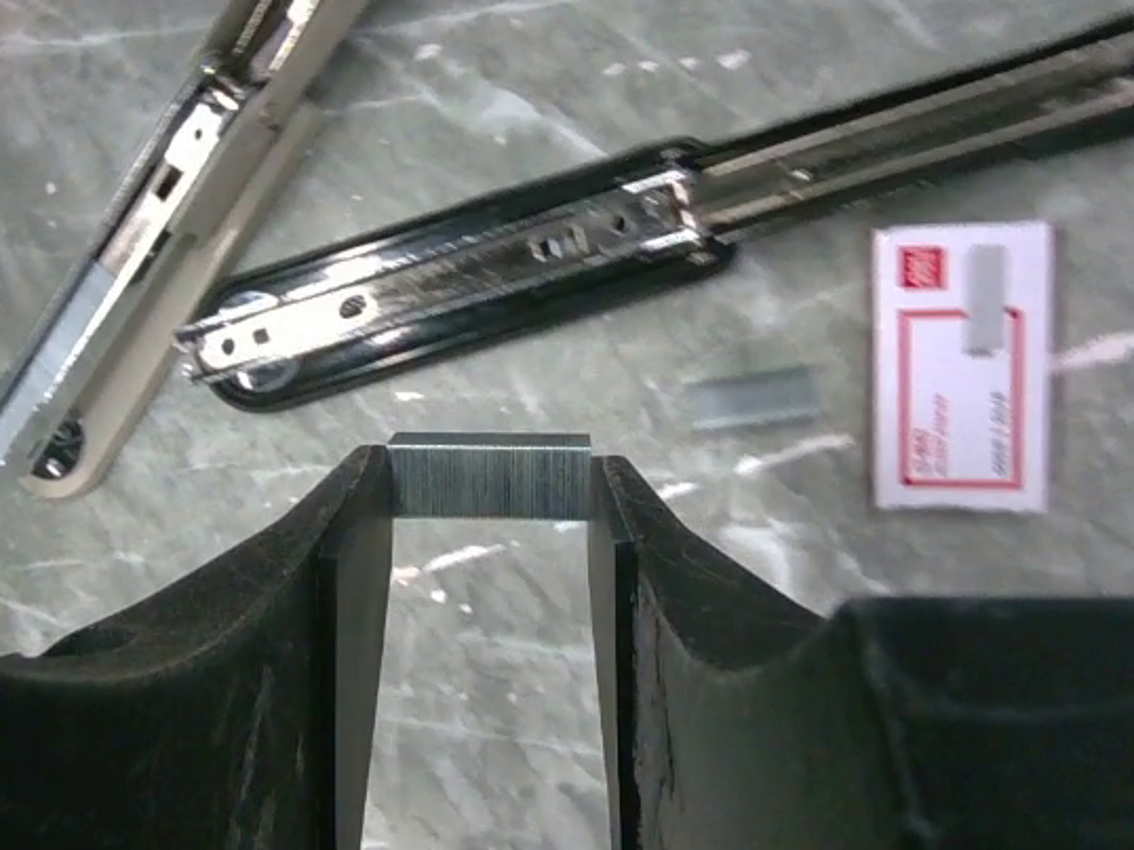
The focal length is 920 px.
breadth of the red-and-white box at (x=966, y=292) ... 3.9 cm
